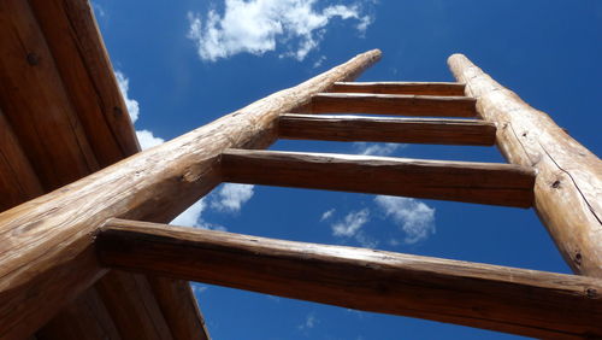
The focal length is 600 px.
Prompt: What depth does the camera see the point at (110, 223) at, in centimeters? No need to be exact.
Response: The depth is 69 centimeters.

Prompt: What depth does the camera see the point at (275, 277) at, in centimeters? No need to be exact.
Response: The depth is 66 centimeters.

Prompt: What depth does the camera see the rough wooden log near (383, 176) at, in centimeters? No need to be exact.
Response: The depth is 85 centimeters.

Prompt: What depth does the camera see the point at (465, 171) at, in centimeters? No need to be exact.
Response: The depth is 82 centimeters.

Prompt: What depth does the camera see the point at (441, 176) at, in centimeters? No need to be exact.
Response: The depth is 83 centimeters.

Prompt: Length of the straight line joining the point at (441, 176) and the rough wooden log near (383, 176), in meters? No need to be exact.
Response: I get 0.08 meters.

